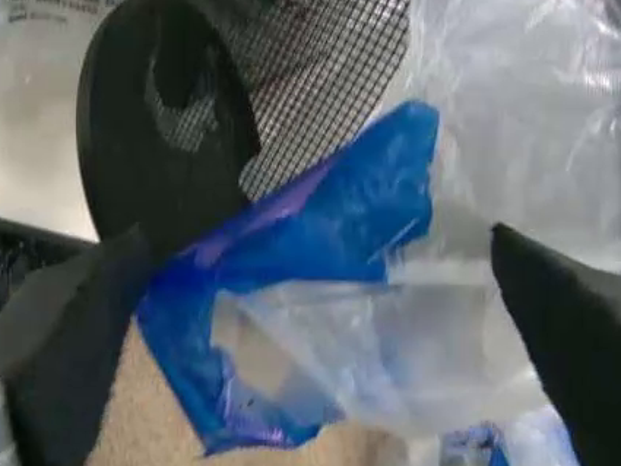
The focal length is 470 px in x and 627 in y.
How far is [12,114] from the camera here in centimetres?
37.5

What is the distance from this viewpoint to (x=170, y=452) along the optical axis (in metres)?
0.492

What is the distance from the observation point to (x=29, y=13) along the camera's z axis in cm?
30.9

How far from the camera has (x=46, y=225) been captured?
1.495ft

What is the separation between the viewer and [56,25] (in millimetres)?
326

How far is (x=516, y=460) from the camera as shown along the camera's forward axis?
25.48 inches

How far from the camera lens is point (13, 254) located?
43.7 centimetres

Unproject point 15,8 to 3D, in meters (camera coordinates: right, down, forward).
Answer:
(-0.195, -0.112, 0.301)

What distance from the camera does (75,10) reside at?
33.0cm

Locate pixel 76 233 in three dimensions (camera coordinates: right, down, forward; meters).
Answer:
(-0.244, 0.000, 0.478)

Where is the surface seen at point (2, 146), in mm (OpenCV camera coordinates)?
(-263, -55, 387)

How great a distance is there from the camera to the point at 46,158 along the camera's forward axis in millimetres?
413

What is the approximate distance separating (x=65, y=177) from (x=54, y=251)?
6.9cm
